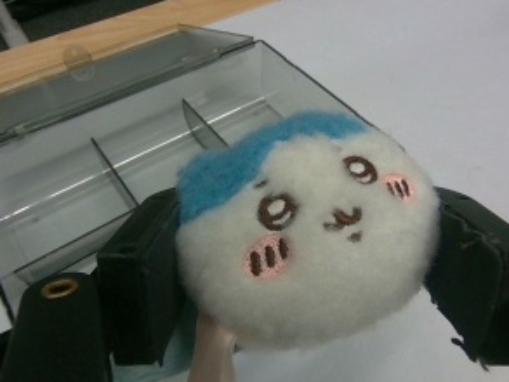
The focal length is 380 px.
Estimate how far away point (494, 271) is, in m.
0.066
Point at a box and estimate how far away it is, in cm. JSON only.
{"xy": [79, 143], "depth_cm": 21.3}
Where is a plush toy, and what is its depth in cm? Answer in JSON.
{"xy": [308, 231], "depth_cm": 6.6}
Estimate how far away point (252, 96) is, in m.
0.271
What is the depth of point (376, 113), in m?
0.275
